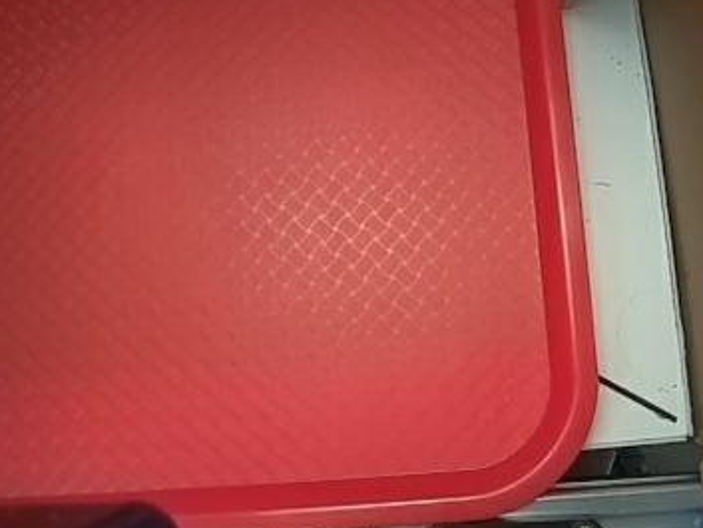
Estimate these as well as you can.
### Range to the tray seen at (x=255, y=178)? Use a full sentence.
The estimated depth of the tray seen at (x=255, y=178) from the camera is 312 millimeters.

